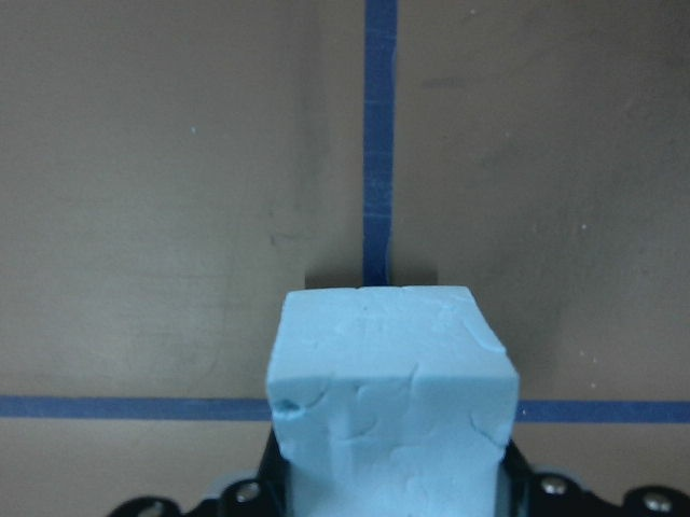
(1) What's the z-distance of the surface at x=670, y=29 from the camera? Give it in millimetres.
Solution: ~153 mm.
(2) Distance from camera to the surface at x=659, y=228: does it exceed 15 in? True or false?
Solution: False.
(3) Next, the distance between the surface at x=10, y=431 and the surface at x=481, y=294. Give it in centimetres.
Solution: ~19.2 cm.
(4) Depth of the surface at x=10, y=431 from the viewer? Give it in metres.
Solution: ~0.198 m.
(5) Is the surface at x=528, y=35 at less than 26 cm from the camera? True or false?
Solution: True.
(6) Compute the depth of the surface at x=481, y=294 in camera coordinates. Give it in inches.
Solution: ~7.1 in.
